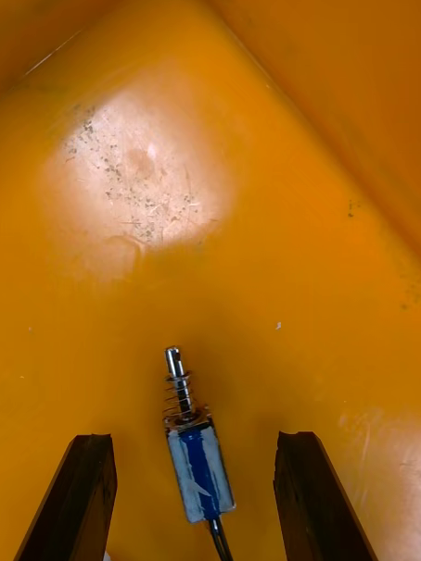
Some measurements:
Operator: How far off is the point at (46, 87) from whoever took this picture (mm)? A rough figure will do.
Robot: 120
Operator: Is the point at (331, 83) located more distant from the camera compared to the point at (297, 240)? Reply YES or NO.
Robot: NO
Operator: Determine whether the point at (247, 349) is positioned at a distance of less than 100 mm from the camera. Reply YES or NO.
Robot: NO
Operator: Camera-to-point at (64, 110) range (mm)? A rough figure will do.
Robot: 121
Operator: How much is the distance from the point at (247, 349) to the point at (331, 83) (mm)? A rough figure will do.
Robot: 88
